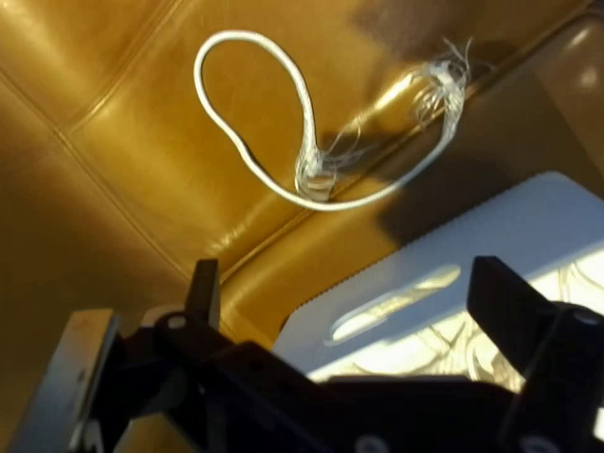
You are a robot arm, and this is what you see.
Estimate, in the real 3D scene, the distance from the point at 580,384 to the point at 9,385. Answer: 13 inches
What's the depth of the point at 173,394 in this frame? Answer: 4 inches
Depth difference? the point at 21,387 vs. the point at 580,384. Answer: 8 inches
